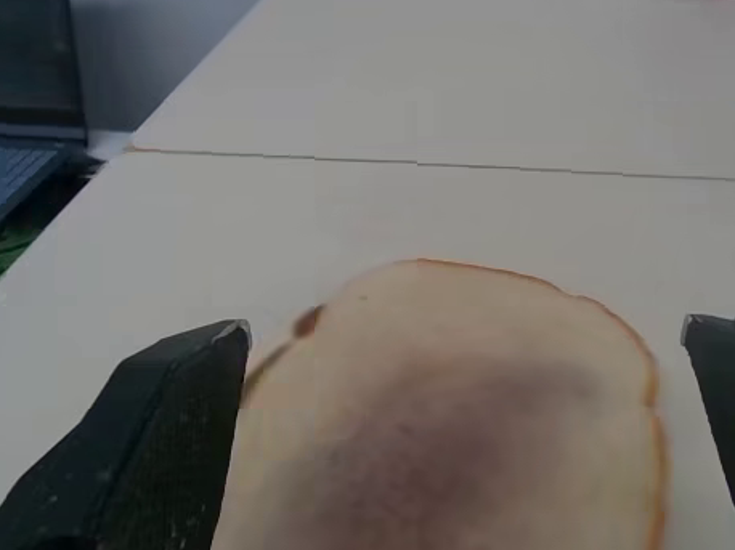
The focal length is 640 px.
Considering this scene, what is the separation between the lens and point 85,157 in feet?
2.094

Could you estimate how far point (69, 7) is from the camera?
0.628m

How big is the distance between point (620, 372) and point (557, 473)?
3.4 cm

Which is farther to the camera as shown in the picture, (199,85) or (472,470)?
(199,85)

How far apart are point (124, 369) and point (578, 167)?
0.813ft

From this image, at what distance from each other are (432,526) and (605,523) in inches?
1.36

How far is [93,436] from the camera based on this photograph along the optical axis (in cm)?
6.7

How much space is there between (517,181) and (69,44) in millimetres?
535

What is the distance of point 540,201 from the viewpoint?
267 mm

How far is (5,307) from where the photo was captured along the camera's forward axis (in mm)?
248

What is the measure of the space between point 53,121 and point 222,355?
2.183 ft

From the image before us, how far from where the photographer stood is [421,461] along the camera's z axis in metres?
0.137

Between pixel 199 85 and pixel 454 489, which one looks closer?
pixel 454 489

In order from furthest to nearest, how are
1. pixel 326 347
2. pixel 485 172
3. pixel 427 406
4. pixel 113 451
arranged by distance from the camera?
pixel 485 172 → pixel 326 347 → pixel 427 406 → pixel 113 451

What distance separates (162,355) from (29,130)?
68.7 centimetres

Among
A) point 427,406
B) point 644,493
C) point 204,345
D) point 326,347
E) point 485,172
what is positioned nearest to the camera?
point 204,345

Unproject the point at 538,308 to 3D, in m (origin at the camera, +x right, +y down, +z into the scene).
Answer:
(0.047, 0.009, 0.170)

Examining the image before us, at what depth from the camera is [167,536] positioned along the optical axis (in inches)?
2.76

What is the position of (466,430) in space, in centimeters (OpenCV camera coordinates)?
(2.2, 3.5, 14.2)

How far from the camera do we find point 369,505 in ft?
0.430

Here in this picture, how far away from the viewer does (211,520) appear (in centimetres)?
8.2

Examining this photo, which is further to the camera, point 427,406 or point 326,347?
point 326,347

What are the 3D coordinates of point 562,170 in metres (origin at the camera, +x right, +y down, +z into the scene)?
(0.088, -0.047, 0.282)
